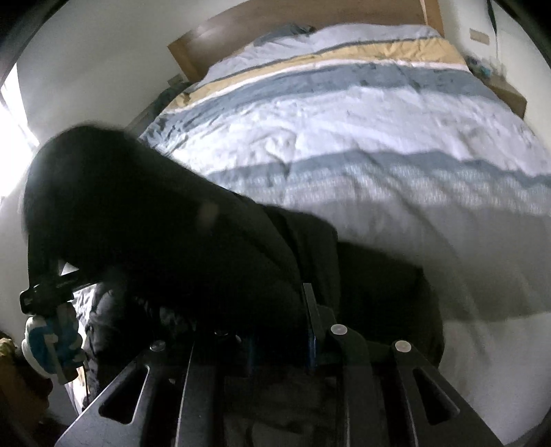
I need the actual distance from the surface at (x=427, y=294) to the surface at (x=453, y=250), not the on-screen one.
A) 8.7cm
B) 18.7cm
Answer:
A
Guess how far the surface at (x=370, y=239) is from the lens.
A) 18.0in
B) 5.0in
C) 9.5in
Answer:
C
